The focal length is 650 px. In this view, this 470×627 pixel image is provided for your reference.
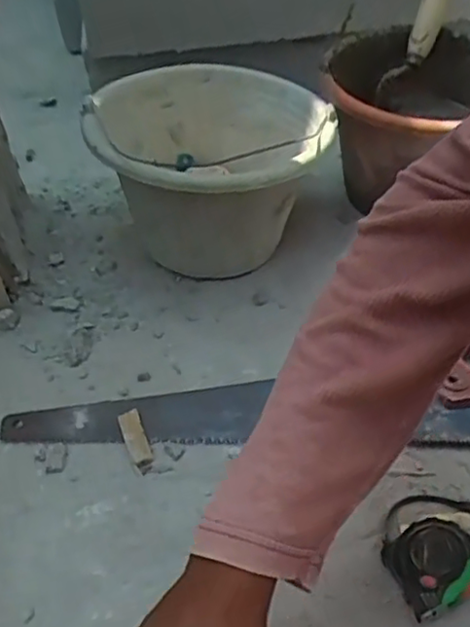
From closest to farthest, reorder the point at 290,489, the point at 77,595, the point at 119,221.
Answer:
1. the point at 290,489
2. the point at 77,595
3. the point at 119,221

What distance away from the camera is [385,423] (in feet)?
1.087

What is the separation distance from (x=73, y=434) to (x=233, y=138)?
39.4 cm

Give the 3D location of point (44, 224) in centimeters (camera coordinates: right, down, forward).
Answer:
(-22.5, -10.4, 78.8)

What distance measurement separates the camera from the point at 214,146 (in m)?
0.781

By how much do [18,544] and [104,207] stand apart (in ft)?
1.394

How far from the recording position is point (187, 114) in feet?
2.421

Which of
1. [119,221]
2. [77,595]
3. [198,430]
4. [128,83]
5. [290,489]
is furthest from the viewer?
[119,221]

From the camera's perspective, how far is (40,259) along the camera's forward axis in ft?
2.462

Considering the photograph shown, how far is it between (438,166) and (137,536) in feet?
1.220

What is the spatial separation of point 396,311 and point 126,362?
377 millimetres

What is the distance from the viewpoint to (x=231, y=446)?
57.9cm

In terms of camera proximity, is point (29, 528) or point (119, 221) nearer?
point (29, 528)

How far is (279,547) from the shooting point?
30.7cm

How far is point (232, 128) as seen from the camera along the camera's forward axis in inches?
30.46

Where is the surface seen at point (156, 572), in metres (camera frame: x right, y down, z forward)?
(-0.063, 0.206, 0.505)

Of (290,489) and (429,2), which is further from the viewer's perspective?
(429,2)

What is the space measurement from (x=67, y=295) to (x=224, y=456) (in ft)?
0.873

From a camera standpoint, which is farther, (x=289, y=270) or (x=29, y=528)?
(x=289, y=270)

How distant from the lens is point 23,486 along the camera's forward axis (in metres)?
0.565

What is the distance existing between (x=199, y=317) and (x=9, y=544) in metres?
0.287

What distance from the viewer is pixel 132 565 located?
512 millimetres

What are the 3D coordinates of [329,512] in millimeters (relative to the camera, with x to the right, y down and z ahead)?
(48, 102, 324)
